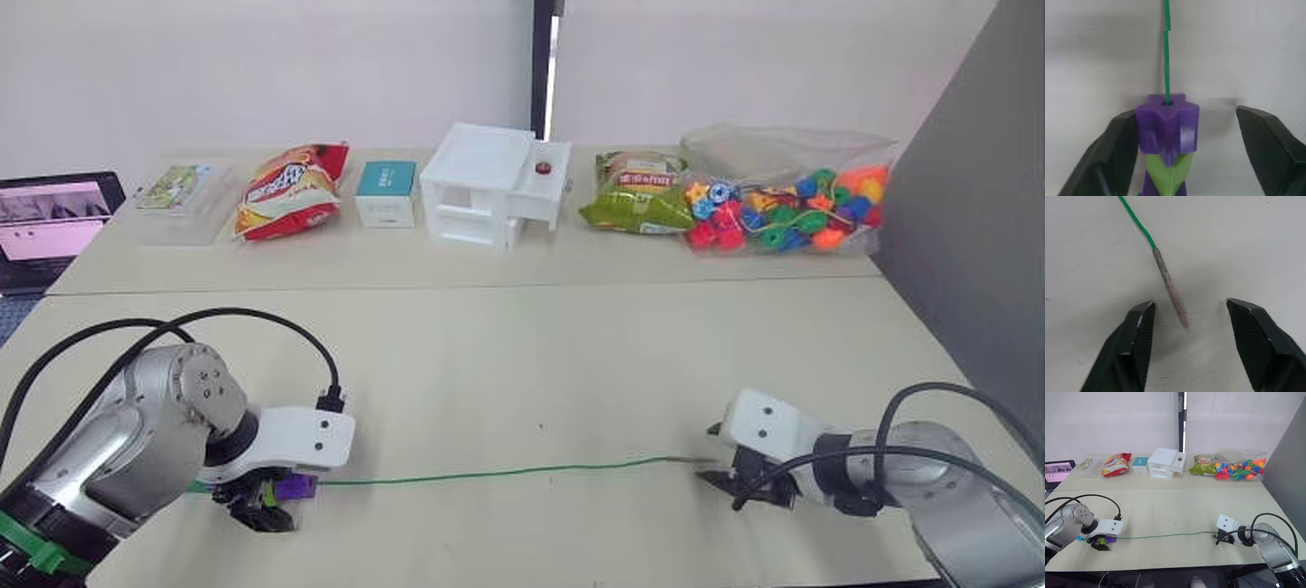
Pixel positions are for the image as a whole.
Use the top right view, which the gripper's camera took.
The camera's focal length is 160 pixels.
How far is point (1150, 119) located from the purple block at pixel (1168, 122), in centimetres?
~1.1 centimetres

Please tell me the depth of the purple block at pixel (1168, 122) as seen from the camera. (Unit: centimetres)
~7.6 centimetres

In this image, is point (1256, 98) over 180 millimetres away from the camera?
no

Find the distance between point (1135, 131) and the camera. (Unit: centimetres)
~8.3 centimetres

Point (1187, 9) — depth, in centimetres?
~8.1 centimetres

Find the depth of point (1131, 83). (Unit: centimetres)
~9.5 centimetres

